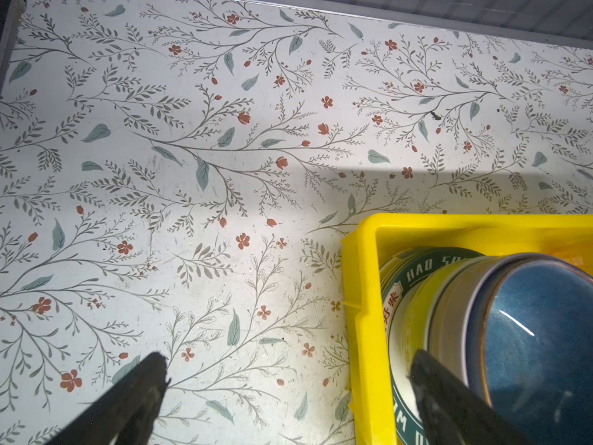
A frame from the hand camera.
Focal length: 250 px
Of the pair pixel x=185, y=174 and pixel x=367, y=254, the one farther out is pixel x=185, y=174.
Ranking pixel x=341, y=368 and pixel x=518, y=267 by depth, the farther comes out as pixel x=341, y=368.
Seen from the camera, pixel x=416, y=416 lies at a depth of 241 millimeters.
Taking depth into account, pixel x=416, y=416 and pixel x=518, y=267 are 161 millimeters apart.
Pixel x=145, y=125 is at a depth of 298 millimeters.
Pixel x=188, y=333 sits 260 millimeters from the camera.
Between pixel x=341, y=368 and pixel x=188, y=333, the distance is 171 millimeters.
